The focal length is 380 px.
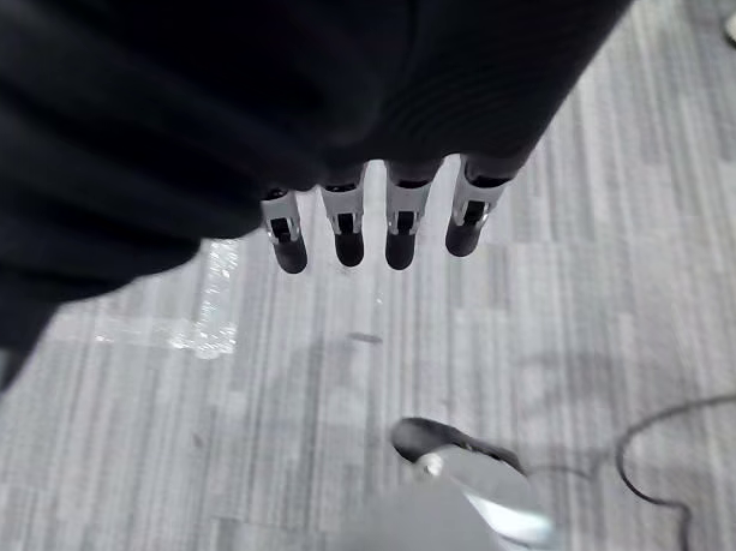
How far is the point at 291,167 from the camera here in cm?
7.3

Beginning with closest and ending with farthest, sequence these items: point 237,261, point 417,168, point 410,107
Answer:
point 410,107 < point 417,168 < point 237,261

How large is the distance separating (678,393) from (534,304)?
0.23 meters

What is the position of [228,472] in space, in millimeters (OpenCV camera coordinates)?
(-243, 345, 638)

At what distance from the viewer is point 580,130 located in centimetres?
71.2

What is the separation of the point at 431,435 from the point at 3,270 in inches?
22.73

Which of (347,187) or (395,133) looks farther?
(347,187)

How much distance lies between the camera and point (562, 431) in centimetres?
57.7

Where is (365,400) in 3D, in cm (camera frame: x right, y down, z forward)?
(-0.4, 20.8, 62.2)

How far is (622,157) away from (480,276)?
12.35 inches

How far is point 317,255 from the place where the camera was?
714 millimetres

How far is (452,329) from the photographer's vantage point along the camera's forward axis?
0.64m

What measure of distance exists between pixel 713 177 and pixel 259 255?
77.8 cm

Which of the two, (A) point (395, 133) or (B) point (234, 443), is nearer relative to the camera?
(A) point (395, 133)

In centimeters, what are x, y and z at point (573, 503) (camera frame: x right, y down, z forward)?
(29.3, 32.7, 54.8)

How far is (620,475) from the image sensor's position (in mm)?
549

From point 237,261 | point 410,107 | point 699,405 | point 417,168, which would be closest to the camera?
point 410,107

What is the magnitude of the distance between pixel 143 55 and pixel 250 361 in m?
0.68

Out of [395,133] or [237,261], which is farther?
[237,261]

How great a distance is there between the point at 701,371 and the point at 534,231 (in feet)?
1.01

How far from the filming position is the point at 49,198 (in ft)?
0.23

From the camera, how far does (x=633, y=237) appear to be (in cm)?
64.1

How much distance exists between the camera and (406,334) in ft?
2.12
